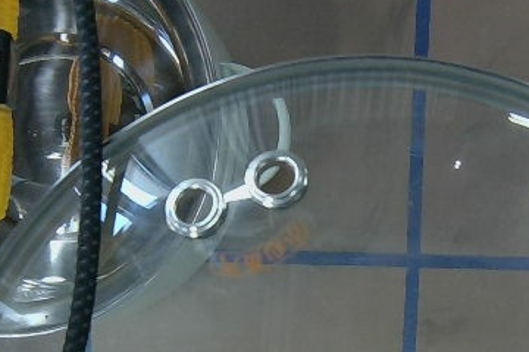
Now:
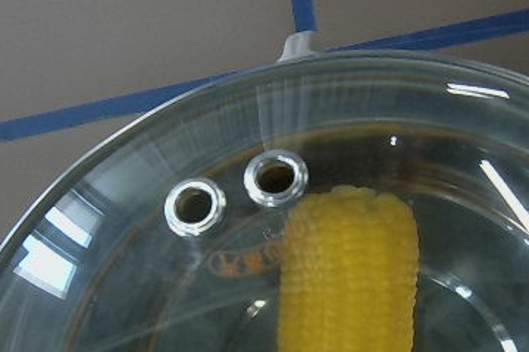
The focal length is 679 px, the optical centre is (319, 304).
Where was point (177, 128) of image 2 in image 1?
out of view
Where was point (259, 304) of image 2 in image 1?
out of view
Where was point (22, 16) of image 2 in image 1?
out of view
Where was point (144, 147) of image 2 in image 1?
out of view
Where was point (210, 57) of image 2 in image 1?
out of view
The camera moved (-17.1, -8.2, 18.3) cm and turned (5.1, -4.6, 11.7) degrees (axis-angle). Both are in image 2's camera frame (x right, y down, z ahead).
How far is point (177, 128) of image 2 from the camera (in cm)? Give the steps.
Match in image 1: out of view, so can't triangulate
Depth by eye ≈ 19.9 cm
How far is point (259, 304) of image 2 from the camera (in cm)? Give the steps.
Match in image 1: out of view, so can't triangulate
Depth by eye ≈ 27.2 cm
